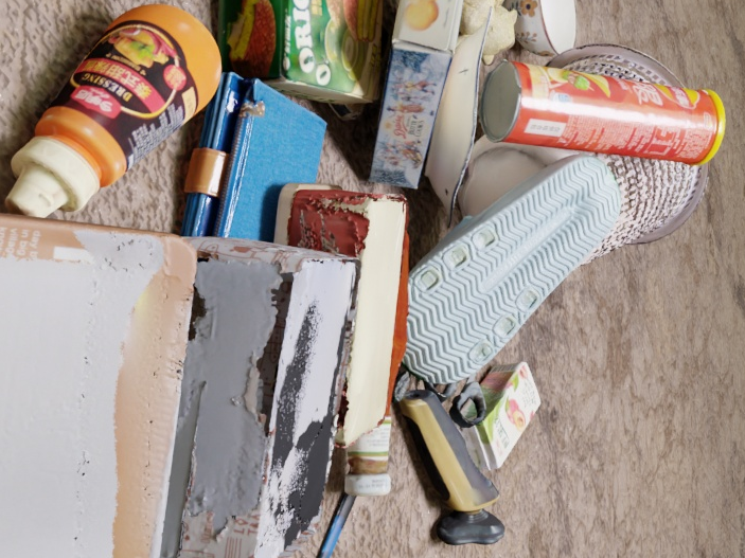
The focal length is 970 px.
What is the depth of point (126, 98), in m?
0.492
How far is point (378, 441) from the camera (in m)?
0.712
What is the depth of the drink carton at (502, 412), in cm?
94.6
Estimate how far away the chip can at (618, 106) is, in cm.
85.1
